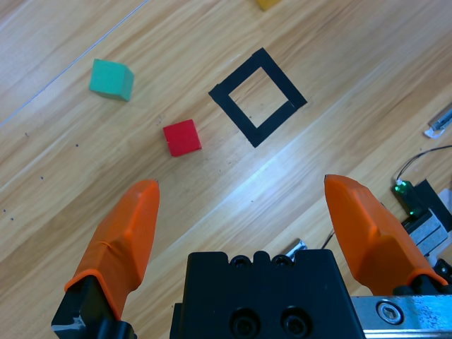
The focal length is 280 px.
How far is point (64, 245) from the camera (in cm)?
39.2
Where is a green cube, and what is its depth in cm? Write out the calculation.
Position in the image: (111, 78)
Edges: (92, 76), (132, 83)
Size in pixels = sqrt((132 - 92)^2 + (83 - 76)^2) = 41 px
Physical size: about 5.0 cm
Distance = focal length * physical size / size in pixels = 280 * 5.0 / 41 = 34.1 cm
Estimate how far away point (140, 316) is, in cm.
40.0
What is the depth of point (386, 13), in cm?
40.3
